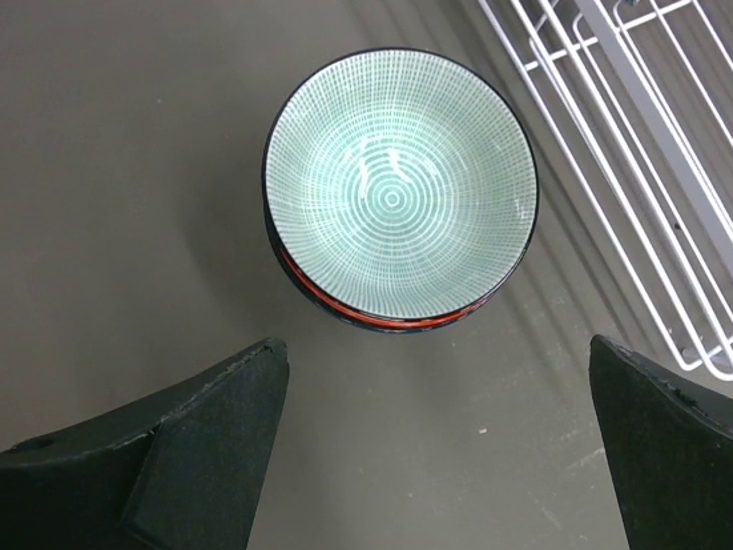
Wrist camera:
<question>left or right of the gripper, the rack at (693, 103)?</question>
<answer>Going by the photo, right.</answer>
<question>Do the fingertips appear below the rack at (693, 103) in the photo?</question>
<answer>Yes.</answer>
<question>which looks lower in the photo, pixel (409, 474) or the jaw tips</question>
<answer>In the photo, pixel (409, 474) appears lower than the jaw tips.</answer>
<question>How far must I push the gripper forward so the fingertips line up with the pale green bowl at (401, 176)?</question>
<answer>10.9 cm along the approach axis.</answer>
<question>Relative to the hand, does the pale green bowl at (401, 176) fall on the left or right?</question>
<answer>Left.</answer>
